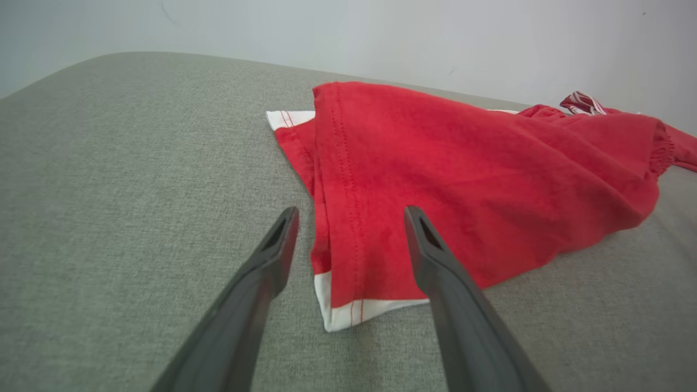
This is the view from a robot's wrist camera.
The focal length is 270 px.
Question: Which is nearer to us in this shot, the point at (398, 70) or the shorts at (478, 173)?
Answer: The shorts at (478, 173).

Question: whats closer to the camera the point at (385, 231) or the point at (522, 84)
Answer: The point at (385, 231).

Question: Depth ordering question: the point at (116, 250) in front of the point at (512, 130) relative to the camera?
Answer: Yes.

